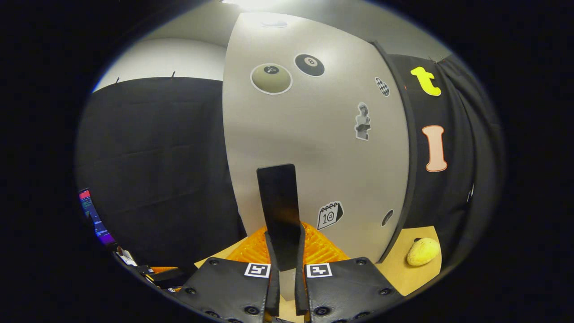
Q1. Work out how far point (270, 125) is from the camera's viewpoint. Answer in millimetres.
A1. Roughly 126 mm from the viewpoint.

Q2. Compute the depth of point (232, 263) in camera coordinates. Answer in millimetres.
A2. Somewhere near 60 mm.

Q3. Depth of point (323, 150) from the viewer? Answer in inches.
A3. The camera is 6.0 in from point (323, 150).

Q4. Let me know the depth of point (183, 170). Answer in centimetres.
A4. Somewhere near 42.9 cm.

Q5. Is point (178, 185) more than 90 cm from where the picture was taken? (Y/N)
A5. N.

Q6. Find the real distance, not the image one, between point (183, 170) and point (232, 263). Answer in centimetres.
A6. The distance is about 51.3 cm.

